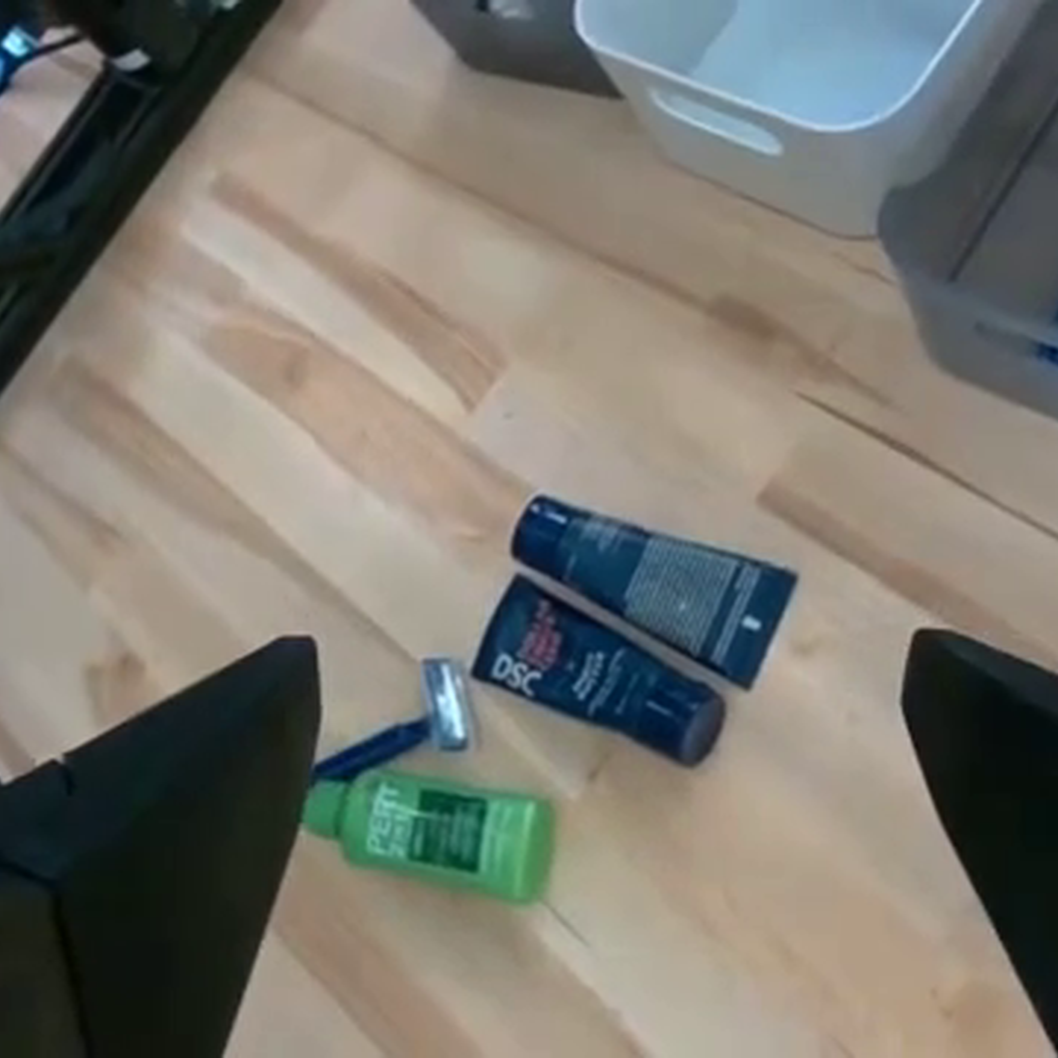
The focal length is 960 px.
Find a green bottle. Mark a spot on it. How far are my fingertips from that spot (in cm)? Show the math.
Where the fingertips would meet: at (639, 688), depth ≈ 10.9 cm
Green bottle: at (442, 833), depth ≈ 34.6 cm
Ahead = object depth - fingertip depth = 34.6 - 10.9 = 23.7 cm
Right of the fingertips ≈ -4.8 cm
Down from the fingertips ≈ 9.3 cm
Total distance = √(ahead² + right² + down²) = √(23.7² + (-4.8)² + 9.3²) = 25.9 cm
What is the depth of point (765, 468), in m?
0.365
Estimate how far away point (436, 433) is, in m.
0.429
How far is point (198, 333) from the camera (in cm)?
50.6
